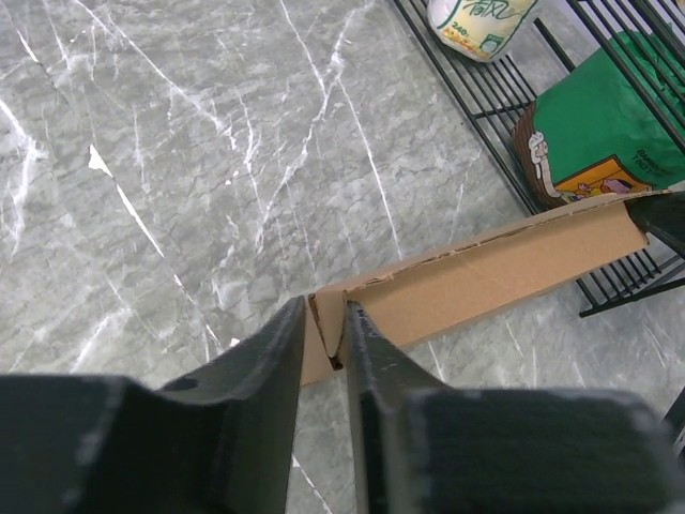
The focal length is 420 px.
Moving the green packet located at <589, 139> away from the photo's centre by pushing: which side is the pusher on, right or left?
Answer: left
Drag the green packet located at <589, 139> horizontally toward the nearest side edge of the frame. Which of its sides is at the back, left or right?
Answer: left
